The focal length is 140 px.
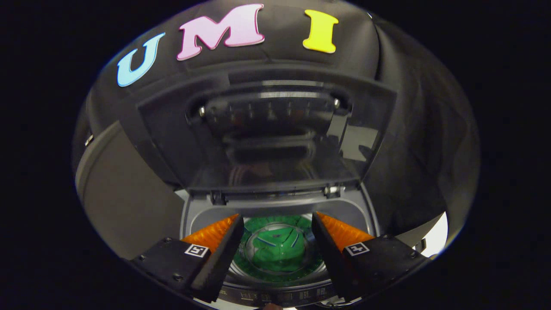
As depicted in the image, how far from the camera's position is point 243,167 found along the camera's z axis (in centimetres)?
21.3

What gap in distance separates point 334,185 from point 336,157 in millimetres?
86

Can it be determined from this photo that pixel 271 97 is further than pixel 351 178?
No

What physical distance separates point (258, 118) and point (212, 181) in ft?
0.518

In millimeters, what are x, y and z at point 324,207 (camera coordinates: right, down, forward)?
(98, 113, 274)

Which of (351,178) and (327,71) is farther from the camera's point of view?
(351,178)

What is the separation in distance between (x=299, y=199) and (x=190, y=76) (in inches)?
24.69

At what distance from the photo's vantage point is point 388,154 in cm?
57.3

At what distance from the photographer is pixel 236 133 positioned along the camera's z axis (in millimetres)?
168

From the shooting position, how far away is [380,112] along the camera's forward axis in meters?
0.151

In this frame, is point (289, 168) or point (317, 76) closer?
point (317, 76)

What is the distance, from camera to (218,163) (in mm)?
204

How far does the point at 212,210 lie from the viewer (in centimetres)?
24.3

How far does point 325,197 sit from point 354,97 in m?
0.214

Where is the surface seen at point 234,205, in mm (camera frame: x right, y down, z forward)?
(-87, 102, 258)

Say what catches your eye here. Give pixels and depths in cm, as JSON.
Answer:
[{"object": "washing machine", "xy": [275, 206], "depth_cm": 25.9}]

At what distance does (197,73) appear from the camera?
1.250 feet

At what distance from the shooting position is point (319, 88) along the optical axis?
13.1cm
